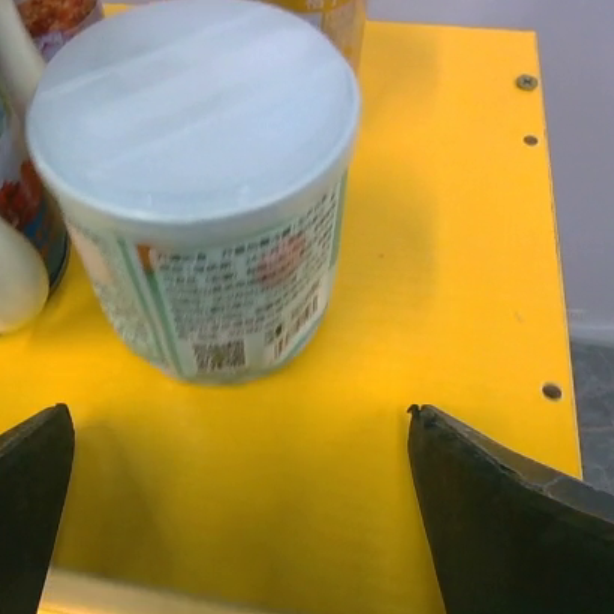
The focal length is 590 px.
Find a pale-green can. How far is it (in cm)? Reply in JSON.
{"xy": [201, 192], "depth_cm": 10.4}
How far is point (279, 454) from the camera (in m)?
0.151
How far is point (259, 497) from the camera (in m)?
0.146
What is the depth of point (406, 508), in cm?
14.3
